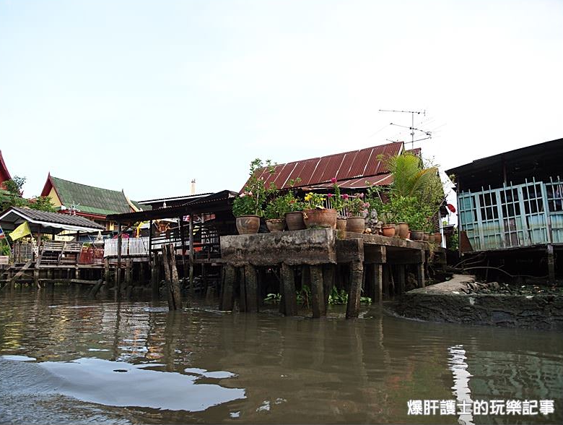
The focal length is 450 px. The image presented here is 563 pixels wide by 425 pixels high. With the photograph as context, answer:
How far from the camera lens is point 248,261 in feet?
26.9

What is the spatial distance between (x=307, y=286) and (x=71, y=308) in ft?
22.7

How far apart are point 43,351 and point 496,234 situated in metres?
11.3

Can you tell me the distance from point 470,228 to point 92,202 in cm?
2770

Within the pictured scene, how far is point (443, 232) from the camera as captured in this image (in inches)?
798

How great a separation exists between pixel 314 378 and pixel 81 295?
57.7ft

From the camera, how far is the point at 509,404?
10.3ft

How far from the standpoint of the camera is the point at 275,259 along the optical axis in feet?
25.9

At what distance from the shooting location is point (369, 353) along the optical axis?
15.8 feet

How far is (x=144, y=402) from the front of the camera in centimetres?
339

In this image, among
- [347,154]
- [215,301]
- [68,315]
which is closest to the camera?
[68,315]

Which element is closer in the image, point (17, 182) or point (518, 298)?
point (518, 298)

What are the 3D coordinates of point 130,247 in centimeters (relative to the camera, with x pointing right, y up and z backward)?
(-644, -149, -1926)

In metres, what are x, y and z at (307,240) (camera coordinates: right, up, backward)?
(0.43, -0.46, -7.54)

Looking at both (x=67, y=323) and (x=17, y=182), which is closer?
(x=67, y=323)

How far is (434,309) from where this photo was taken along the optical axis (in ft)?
24.1

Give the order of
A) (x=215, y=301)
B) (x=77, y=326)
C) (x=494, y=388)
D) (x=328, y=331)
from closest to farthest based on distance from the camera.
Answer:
(x=494, y=388), (x=328, y=331), (x=77, y=326), (x=215, y=301)

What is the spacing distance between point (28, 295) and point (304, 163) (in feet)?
43.7

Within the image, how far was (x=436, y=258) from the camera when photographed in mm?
13450

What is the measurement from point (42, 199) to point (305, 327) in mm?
26020

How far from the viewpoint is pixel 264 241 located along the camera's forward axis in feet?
26.4

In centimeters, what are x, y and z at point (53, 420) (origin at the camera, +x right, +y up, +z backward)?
(-155, -142, -309)

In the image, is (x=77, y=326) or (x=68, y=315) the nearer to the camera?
(x=77, y=326)
